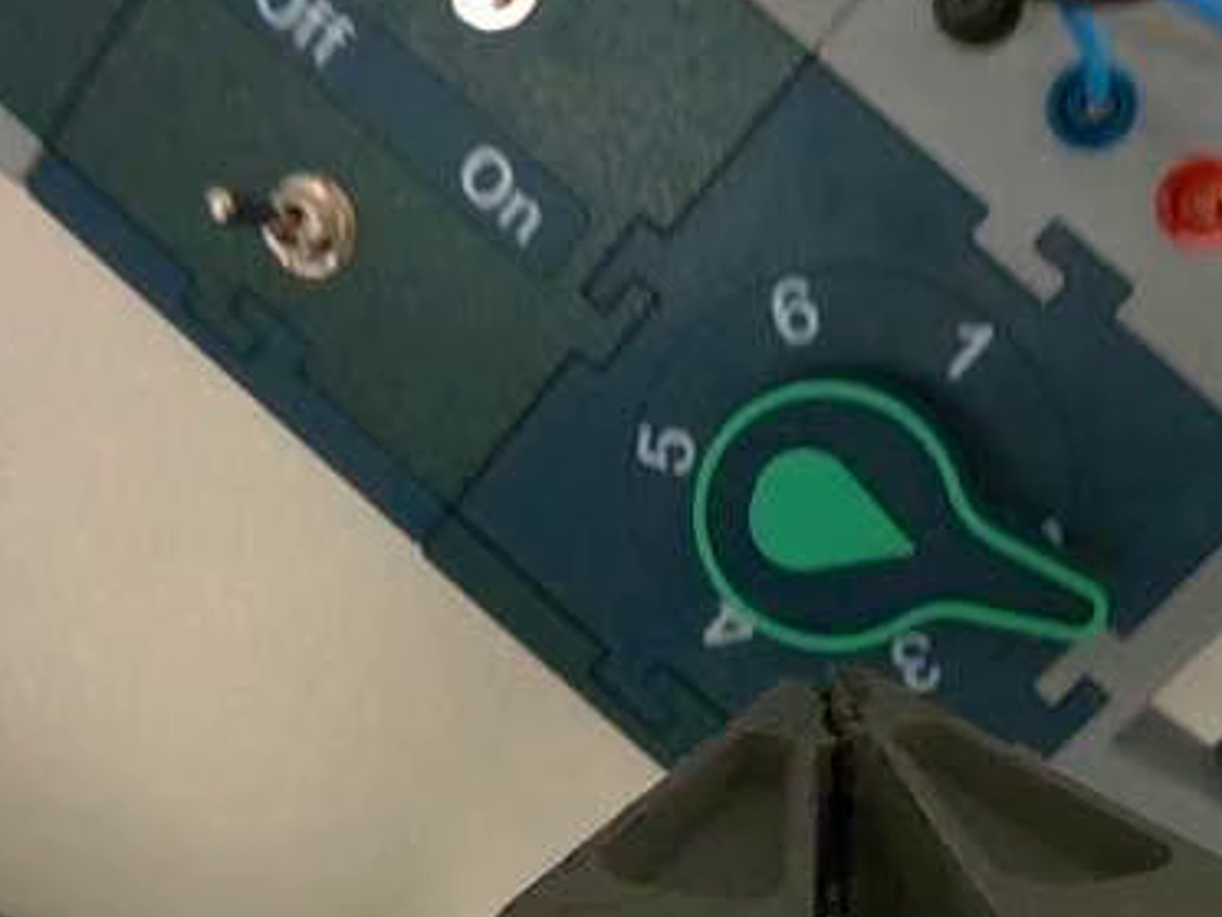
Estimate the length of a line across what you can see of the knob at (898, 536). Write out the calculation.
True size ≈ 3.6 cm
Edges: (891, 394), (904, 630)
Apparent size = √((904 − 891)² + (630 − 394)²) = 236 px
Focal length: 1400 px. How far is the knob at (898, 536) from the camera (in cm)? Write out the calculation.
Depth = focal length × true size ÷ apparent size = 1400 × 3.6 ÷ 236 = 21.4 cm
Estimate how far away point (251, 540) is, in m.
0.355
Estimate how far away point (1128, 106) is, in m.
0.207
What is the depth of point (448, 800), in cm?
35.8
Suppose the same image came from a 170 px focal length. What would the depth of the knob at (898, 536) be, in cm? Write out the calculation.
Depth = focal length × true size ÷ apparent size = 170 × 3.6 ÷ 236 = 2.6 cm
